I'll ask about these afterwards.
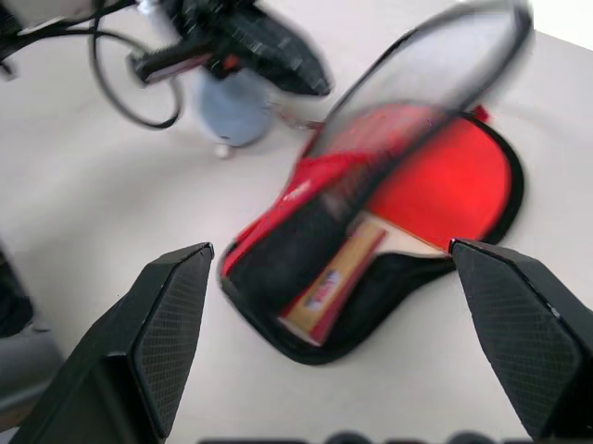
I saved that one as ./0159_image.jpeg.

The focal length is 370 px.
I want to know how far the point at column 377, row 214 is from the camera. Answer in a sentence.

The depth of the point at column 377, row 214 is 30.5 cm.

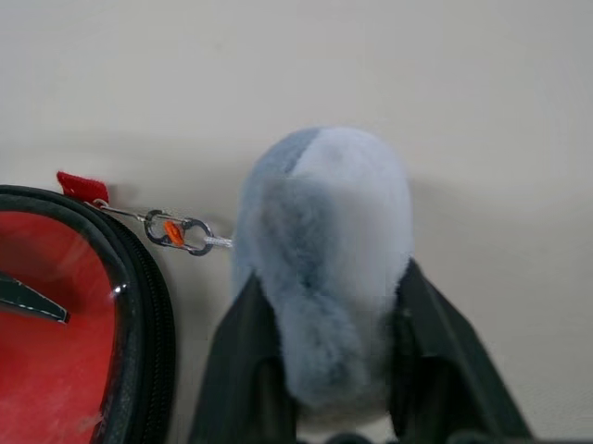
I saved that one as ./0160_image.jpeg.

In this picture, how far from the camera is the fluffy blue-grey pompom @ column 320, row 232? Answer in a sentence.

The z-distance from the camera to the fluffy blue-grey pompom @ column 320, row 232 is 6.2 cm.

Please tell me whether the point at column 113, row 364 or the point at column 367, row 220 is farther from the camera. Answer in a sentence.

Between the point at column 113, row 364 and the point at column 367, row 220, the more distant from the lens is the point at column 113, row 364.

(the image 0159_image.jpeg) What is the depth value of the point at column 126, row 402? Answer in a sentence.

From the lens, the point at column 126, row 402 is about 6.2 cm away.

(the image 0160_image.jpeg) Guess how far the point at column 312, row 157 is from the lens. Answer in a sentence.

The point at column 312, row 157 appears at a camera distance of 7.8 cm.

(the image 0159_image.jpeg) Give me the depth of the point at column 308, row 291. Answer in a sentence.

The scene depth at the point at column 308, row 291 is 26.6 cm.

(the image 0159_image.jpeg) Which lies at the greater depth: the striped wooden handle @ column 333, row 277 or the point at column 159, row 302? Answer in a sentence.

Of the striped wooden handle @ column 333, row 277 and the point at column 159, row 302, the more remote from the camera is the striped wooden handle @ column 333, row 277.

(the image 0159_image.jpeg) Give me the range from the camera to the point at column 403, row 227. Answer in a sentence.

In camera coordinates, the point at column 403, row 227 has a depth of 29.8 cm.

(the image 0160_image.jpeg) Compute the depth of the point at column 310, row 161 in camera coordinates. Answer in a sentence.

In camera coordinates, the point at column 310, row 161 has a depth of 7.7 cm.

